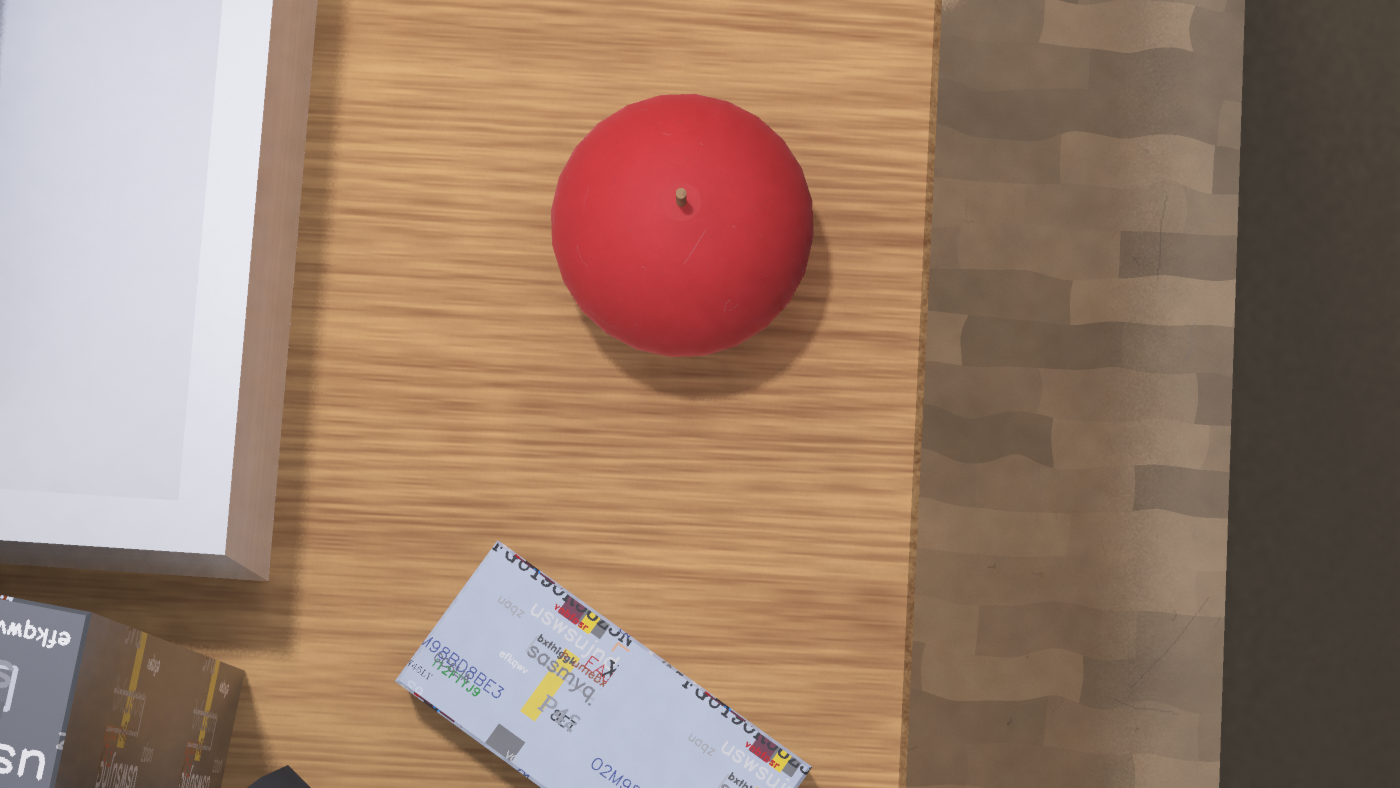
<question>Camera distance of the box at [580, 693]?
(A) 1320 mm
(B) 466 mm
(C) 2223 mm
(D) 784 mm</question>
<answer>(D) 784 mm</answer>
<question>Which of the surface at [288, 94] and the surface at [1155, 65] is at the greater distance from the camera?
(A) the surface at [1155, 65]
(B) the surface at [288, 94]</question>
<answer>(A) the surface at [1155, 65]</answer>
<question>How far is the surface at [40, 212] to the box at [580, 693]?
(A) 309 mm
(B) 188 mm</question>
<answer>(B) 188 mm</answer>
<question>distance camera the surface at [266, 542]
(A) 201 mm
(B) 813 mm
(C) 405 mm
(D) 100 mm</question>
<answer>(B) 813 mm</answer>
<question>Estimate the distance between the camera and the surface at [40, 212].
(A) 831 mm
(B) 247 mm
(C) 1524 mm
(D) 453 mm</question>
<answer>(A) 831 mm</answer>
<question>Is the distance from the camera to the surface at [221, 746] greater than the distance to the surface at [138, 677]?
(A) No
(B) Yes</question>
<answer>(B) Yes</answer>
